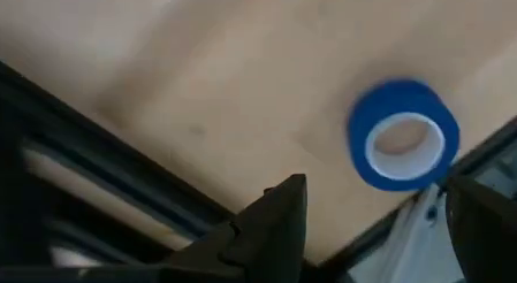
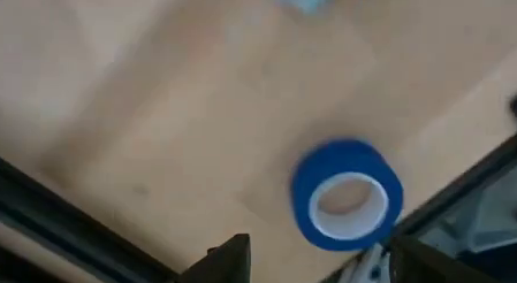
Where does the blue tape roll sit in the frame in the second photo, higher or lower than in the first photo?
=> lower
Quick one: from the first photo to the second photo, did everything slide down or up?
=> down
